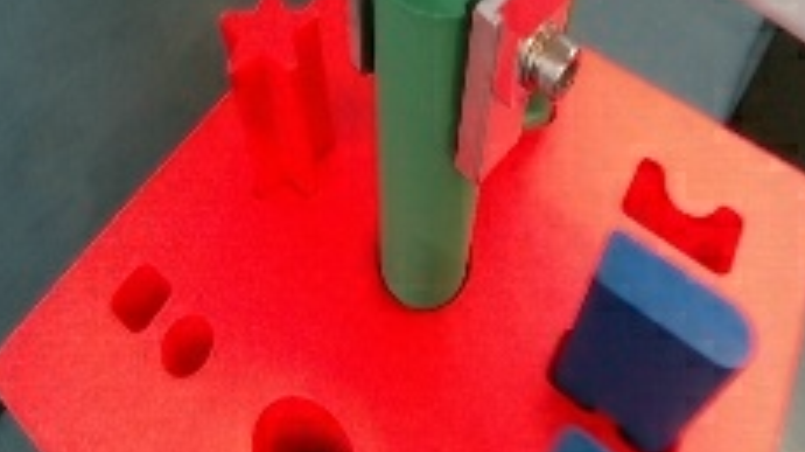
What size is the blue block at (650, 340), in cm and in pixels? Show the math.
Physical size ≈ 4.6 cm
Edges: (604, 410), (692, 279)
Size in pixels = sqrt((692 - 604)^2 + (410 - 279)^2) = 158 px
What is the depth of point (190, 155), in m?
0.231
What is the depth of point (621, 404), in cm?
16.6
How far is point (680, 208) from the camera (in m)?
0.213
